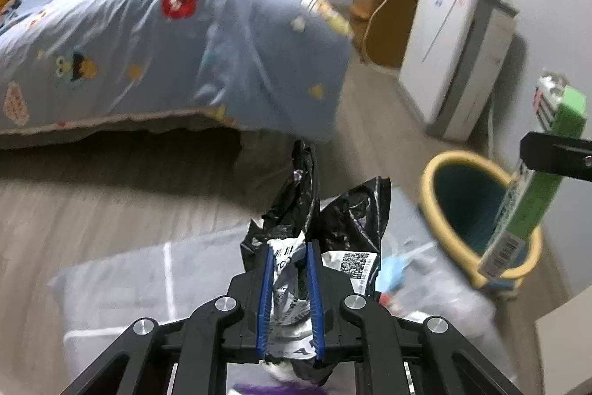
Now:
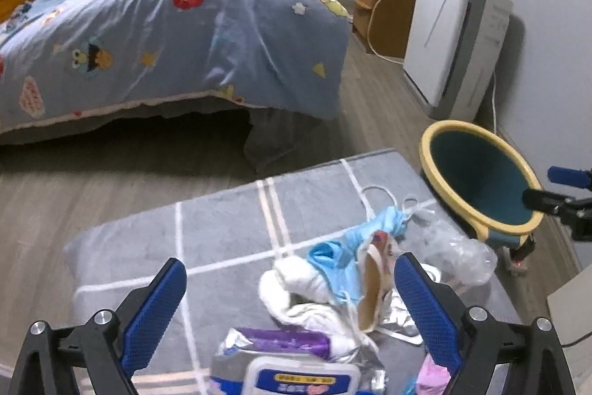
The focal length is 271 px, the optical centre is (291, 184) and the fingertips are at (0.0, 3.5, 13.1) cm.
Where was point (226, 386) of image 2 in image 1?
out of view
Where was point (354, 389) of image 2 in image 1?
out of view
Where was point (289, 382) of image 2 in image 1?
out of view
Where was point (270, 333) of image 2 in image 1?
[268, 389]
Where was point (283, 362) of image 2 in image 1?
out of view
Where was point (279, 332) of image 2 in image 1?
[277, 389]
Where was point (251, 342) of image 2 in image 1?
out of view
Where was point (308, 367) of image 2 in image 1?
out of view
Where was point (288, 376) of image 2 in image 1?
out of view
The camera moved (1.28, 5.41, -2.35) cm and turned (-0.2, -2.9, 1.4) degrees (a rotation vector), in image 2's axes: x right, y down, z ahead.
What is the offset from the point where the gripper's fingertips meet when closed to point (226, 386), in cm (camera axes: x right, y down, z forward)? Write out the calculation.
Same point in image 1: out of view, so can't triangulate
Estimated depth ≈ 16.6 cm
Right of the camera ≈ -5.1 cm
Down from the camera ≈ 15.9 cm
Offset = (right, down, depth) − fingertips = (-5.1, 15.9, 16.6) − (0.0, 3.5, 13.1) = (-5.1, 12.4, 3.5) cm
Is that point where the fingertips would close? no
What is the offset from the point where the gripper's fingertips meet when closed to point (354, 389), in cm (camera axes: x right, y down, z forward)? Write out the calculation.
Same point in image 1: out of view, so can't triangulate
Estimated depth ≈ 18.0 cm
Right of the camera ≈ 5.4 cm
Down from the camera ≈ 17.7 cm
Offset = (right, down, depth) − fingertips = (5.4, 17.7, 18.0) − (0.0, 3.5, 13.1) = (5.4, 14.2, 4.9) cm
Is that point where the fingertips would close? no
